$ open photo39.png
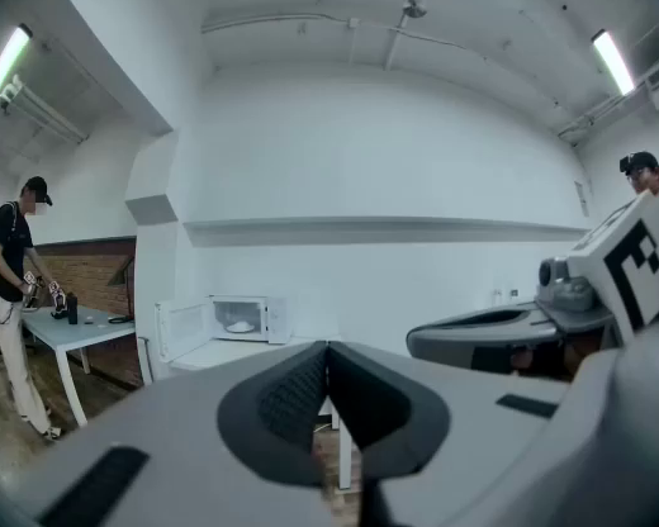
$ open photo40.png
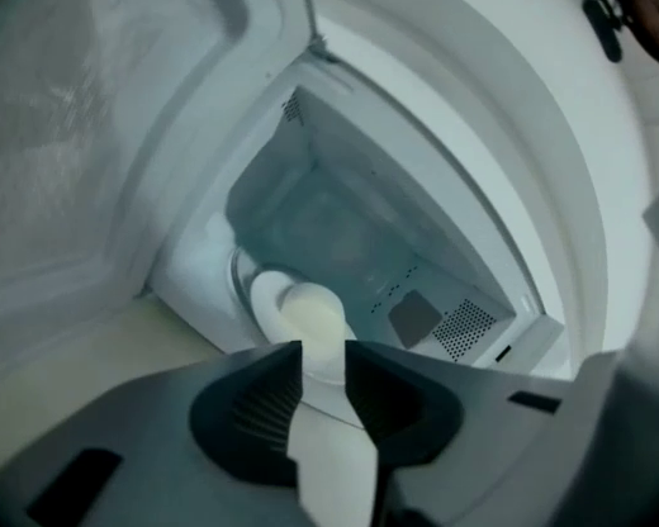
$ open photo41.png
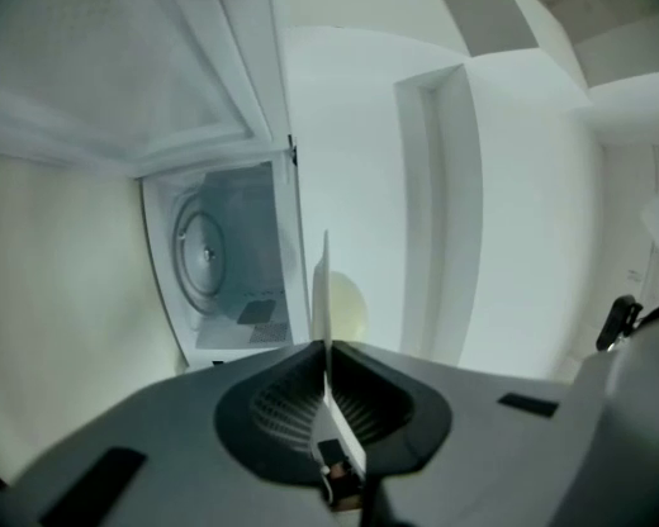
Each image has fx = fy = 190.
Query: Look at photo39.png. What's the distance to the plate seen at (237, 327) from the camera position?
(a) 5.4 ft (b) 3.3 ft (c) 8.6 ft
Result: (b)
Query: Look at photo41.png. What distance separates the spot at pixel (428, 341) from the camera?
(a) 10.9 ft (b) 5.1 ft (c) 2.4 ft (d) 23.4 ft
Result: (c)
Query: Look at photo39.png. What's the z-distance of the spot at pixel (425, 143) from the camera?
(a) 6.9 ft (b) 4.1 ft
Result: (b)
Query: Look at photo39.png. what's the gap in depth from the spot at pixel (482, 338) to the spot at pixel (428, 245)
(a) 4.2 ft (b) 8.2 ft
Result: (a)
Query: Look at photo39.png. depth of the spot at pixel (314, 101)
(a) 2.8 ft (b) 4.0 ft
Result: (b)
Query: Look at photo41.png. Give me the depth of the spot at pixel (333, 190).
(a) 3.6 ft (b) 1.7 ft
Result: (b)
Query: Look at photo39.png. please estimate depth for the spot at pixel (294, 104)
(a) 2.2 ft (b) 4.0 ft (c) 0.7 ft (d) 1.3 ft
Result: (b)
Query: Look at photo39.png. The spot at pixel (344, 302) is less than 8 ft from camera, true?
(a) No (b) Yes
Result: (b)
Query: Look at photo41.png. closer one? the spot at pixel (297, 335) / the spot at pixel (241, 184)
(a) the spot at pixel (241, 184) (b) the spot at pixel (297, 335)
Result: (b)
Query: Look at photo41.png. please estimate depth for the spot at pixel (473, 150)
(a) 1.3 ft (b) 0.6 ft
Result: (a)
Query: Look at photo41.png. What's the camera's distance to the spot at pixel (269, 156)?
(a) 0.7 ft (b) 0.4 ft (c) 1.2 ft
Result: (a)
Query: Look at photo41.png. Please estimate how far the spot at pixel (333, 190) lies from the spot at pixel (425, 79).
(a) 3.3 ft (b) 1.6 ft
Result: (b)
